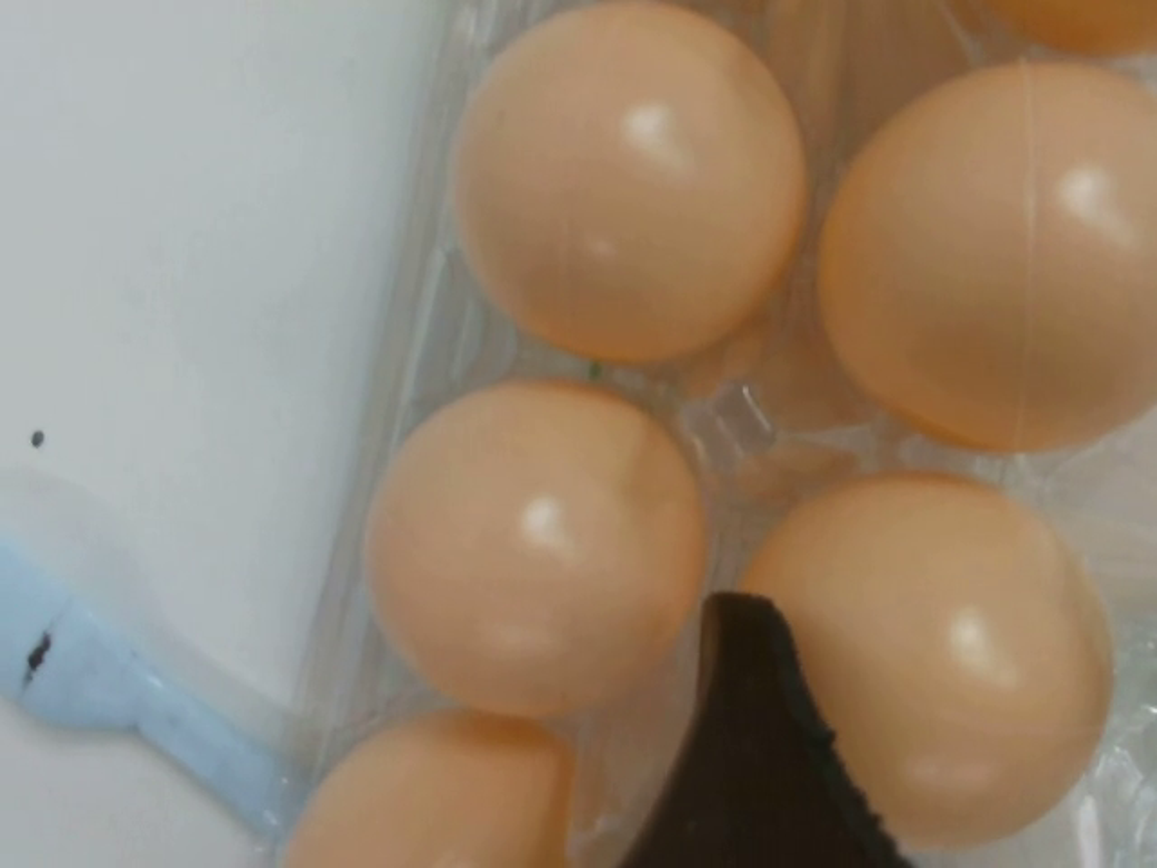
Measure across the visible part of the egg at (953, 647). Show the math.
Actual span ≈ 4.1 cm
Opposite edges: (857, 482), (1048, 810)
Span in pixels = √((1048 − 857)² + (810 − 482)²) = 380 px
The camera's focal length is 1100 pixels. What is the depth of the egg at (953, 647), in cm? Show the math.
Depth = focal length × actual span ÷ span in pixels = 1100 × 4.1 ÷ 380 = 11.9 cm
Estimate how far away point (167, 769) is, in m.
0.210
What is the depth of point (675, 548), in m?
0.139
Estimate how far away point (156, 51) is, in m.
0.203
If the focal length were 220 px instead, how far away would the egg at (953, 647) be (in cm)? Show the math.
Depth = focal length × actual span ÷ span in pixels = 220 × 4.1 ÷ 380 = 2.4 cm
